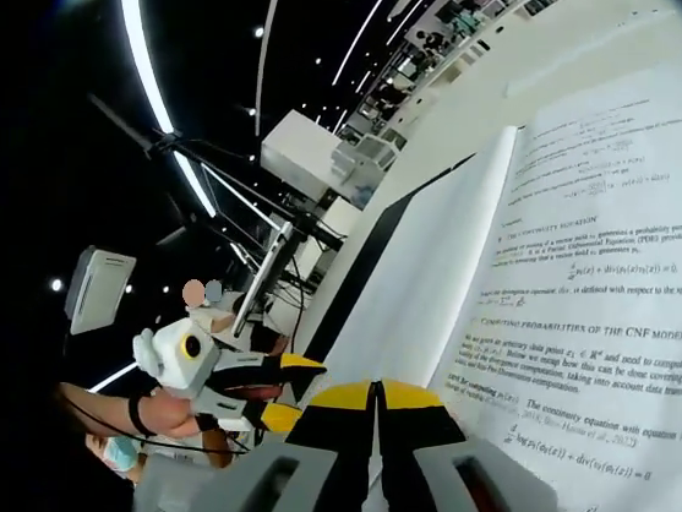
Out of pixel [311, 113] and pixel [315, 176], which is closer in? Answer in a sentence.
Depth-wise, of pixel [311, 113] and pixel [315, 176], the nearer is pixel [315, 176].

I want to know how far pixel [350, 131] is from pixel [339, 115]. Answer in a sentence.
The 3D distance between pixel [350, 131] and pixel [339, 115] comes to 0.59 m.

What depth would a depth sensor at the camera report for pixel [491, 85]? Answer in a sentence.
From the lens, pixel [491, 85] is about 0.31 m away.

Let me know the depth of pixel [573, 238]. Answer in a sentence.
In this image, the depth of pixel [573, 238] is roughly 0.07 m.

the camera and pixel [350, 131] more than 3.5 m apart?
yes

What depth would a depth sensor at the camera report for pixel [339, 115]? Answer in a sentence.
Pixel [339, 115] has a depth from the camera of 5.04 m.

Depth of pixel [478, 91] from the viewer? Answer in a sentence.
Pixel [478, 91] is at a depth of 0.36 m.

